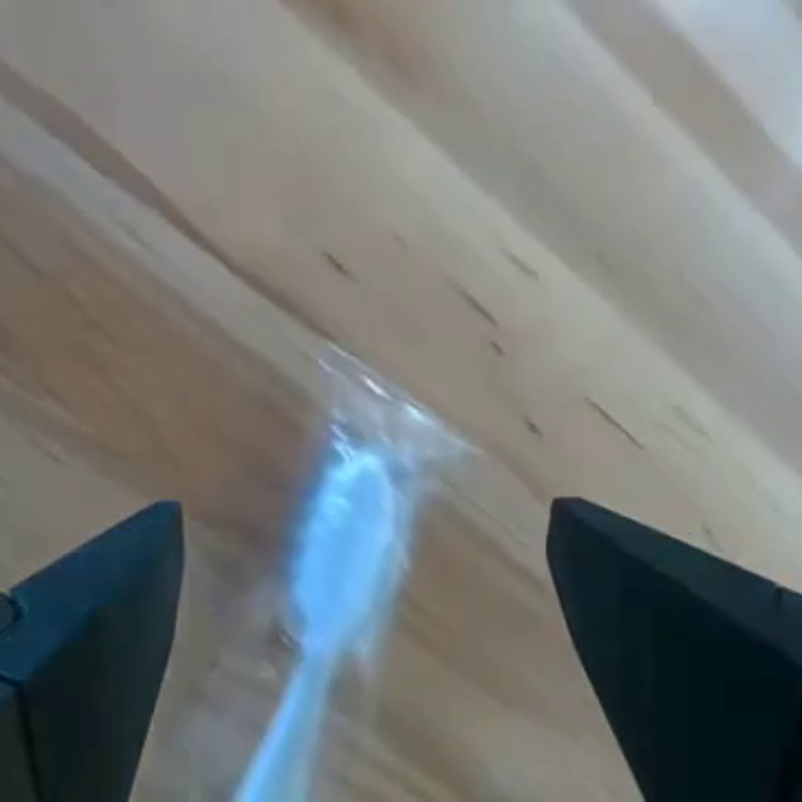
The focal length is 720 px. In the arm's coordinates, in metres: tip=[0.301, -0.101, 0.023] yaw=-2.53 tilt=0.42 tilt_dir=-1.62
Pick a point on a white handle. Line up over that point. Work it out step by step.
White handle: pixel (279, 769)
Spot straight below the gripper: (329, 493)
Error right in the picture: about -0.010 m
Error up in the picture: about -0.051 m
Picture right, in the arm's axes = (cos(yaw), sin(yaw)) = (cos(-2.53), sin(-2.53)) = (-0.819, -0.574)
Picture up, in the arm's axes = (-sin(yaw), cos(yaw)) = (0.574, -0.819)
Move = error right * picture right + error up * picture up = -0.010 * (-0.819, -0.574) + (-0.051) * (0.574, -0.819) = (-0.021, 0.048) m
Goal = tip + move = (0.301, -0.101) + (-0.021, 0.048) = (0.280, -0.053) m
Length of the move = sqrt((-0.021)^2 + 0.048^2) = 0.052 m
Already lined up (within 0.02 m)? 0.052 >= 0.02, so no
